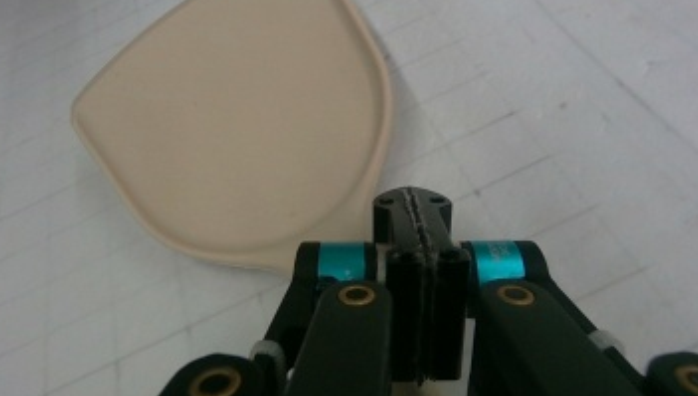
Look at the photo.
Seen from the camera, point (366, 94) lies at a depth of 12.4 cm.
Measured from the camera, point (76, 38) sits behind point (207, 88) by 9.7 cm.
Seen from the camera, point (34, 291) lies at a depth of 15.2 cm.
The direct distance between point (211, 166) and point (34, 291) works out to 8.7 cm.
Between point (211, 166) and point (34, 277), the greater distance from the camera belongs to point (34, 277).
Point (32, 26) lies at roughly 25.1 cm from the camera.
